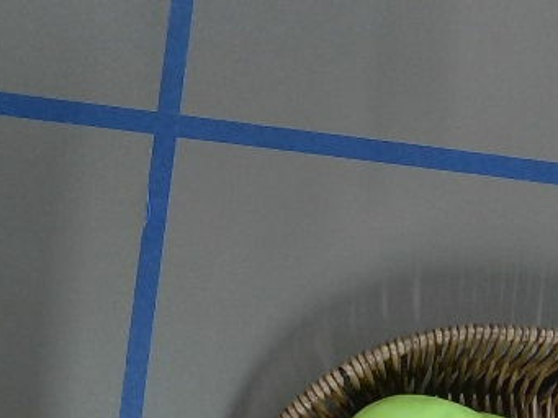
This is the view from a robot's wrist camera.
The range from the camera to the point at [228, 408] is 33.9 centimeters.
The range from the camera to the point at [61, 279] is 32.7 centimeters.
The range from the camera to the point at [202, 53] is 33.6 centimeters.
